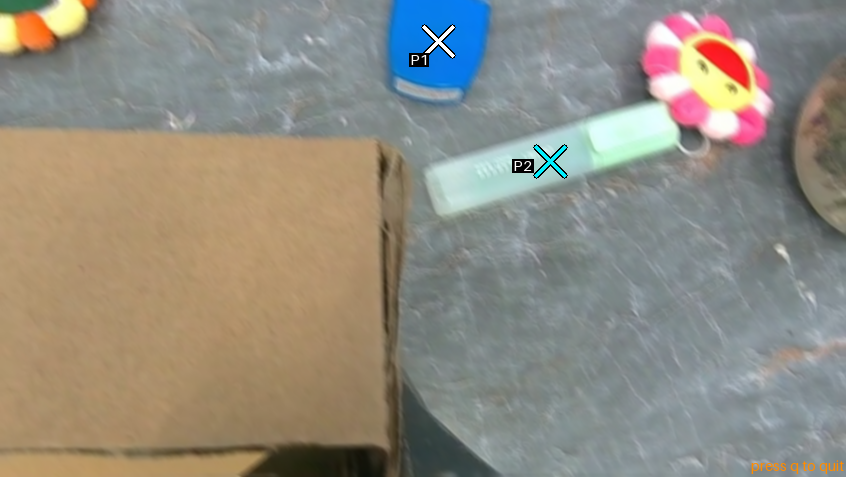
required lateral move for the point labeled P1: right
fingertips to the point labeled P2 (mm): 147
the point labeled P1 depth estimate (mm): 242
